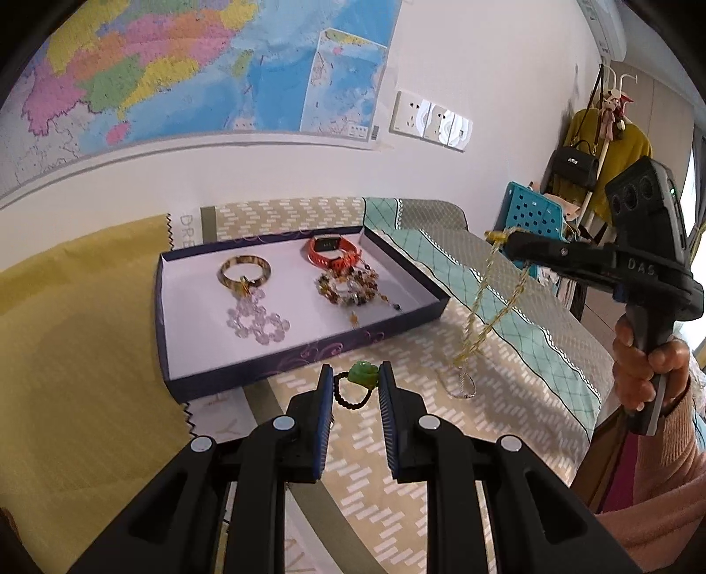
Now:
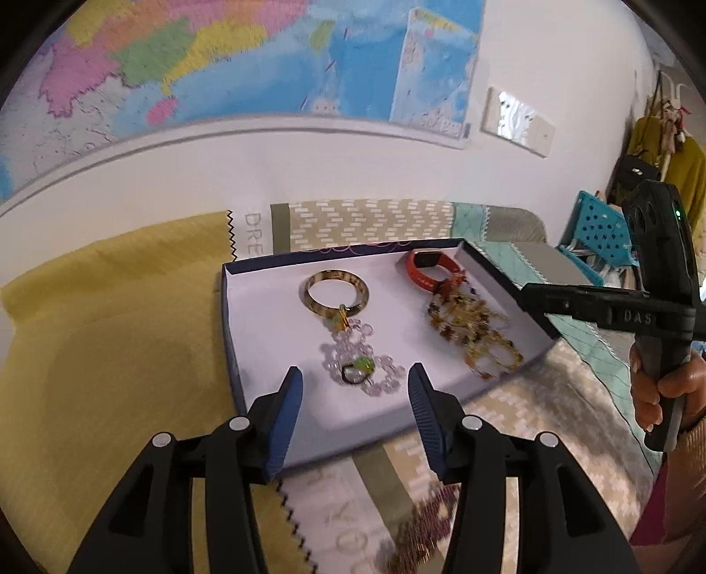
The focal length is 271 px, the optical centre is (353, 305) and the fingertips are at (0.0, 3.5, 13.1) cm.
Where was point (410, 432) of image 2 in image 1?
[291, 369]
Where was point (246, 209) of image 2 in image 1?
[181, 212]
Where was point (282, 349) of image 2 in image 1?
[198, 315]
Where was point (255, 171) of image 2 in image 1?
[188, 181]
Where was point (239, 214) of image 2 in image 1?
[176, 216]
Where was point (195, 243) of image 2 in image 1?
[141, 240]
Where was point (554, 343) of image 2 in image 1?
[448, 307]
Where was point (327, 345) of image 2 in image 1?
[232, 309]
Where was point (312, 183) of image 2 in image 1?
[235, 188]
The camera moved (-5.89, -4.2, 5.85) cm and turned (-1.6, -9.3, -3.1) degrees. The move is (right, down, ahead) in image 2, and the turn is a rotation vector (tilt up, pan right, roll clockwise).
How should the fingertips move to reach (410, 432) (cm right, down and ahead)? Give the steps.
Same point in image 1: (291, 369)
Lens distortion: too large to triangulate
Depth ≈ 16.4 cm
Right of the camera ≈ 3.8 cm
Down from the camera ≈ 8.4 cm
Offset = (right, down, depth) - fingertips = (3.8, 8.4, 16.4) - (0.0, 3.5, 13.1) = (3.8, 4.9, 3.3) cm
Between the fingers? no
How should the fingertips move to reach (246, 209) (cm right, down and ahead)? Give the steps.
Same point in image 1: (181, 212)
Lens distortion: too large to triangulate
Depth ≈ 28.9 cm
Right of the camera ≈ -12.7 cm
Down from the camera ≈ -11.3 cm
Offset = (right, down, depth) - fingertips = (-12.7, -11.3, 28.9) - (0.0, 3.5, 13.1) = (-12.7, -14.8, 15.8) cm
Between the fingers? no
